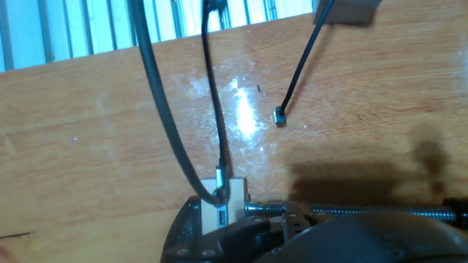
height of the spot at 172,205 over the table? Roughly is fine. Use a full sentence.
Measured up from the table, the spot at 172,205 is at 0 centimeters.
